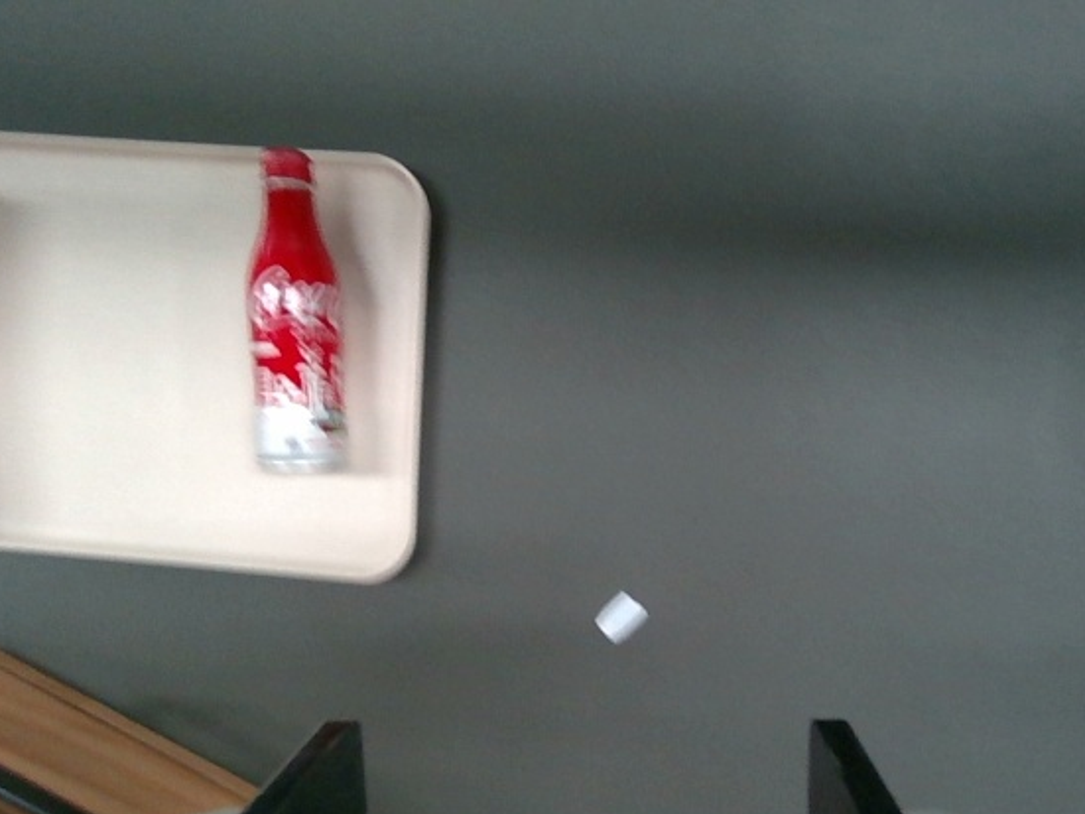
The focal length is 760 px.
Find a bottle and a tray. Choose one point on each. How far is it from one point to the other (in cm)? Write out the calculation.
Bottle: pixel (294, 290), depth ≈ 44.5 cm
Tray: pixel (119, 241), depth ≈ 48.8 cm
Gap across the image ≈ 14.0 cm
Depth gap = 48.8 − 44.5 = 4.3 cm
Straight-line distance = √(gap across the image² + depth gap²) = √(14.0² + 4.3²) = 14.6 cm
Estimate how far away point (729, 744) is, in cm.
50.0
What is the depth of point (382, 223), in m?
0.477
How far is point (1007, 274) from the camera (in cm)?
46.3
